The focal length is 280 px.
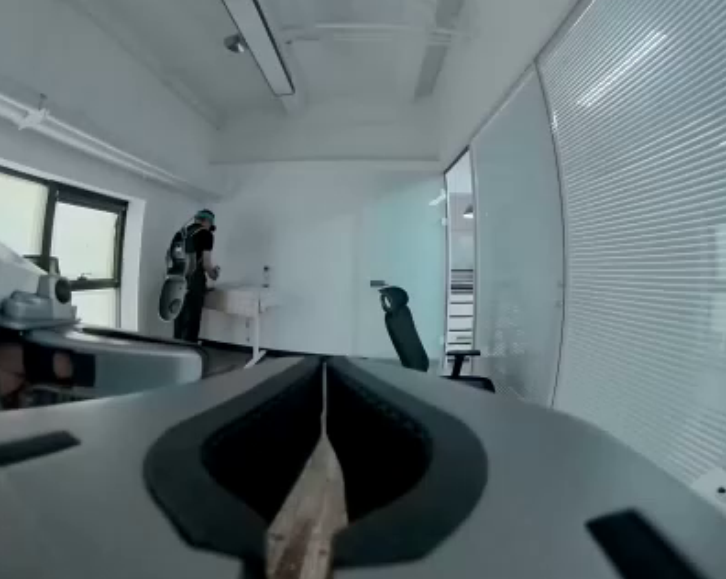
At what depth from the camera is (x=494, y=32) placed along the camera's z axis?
1.336 meters

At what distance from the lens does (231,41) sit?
1407 mm

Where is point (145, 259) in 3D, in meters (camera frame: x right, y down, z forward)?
(-2.260, -0.218, 2.394)

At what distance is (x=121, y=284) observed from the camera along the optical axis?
7.659ft

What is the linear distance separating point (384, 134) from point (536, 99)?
2.216 metres

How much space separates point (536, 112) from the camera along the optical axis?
1.223 meters

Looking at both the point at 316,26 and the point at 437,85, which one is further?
the point at 437,85

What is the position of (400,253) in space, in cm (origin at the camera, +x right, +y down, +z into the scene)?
(44.4, -41.1, 322.8)

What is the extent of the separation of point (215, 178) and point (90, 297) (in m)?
2.080

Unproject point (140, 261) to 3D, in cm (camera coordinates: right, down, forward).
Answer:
(-226.4, -18.9, 231.9)

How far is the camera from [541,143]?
49.15 inches

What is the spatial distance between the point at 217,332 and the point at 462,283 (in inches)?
123.66

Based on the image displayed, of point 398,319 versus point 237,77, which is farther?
point 237,77

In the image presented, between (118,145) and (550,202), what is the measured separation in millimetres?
3146

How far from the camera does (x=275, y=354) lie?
3.366 meters

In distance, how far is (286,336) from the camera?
3.345 meters

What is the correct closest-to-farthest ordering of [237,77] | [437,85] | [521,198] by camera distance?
[521,198] → [237,77] → [437,85]

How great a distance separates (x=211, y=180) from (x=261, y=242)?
1098 mm

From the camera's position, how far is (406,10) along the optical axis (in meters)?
1.619

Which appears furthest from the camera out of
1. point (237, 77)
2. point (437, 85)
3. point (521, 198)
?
point (437, 85)

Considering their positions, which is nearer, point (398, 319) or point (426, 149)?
point (398, 319)

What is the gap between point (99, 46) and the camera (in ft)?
3.592

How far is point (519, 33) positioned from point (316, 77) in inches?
91.39
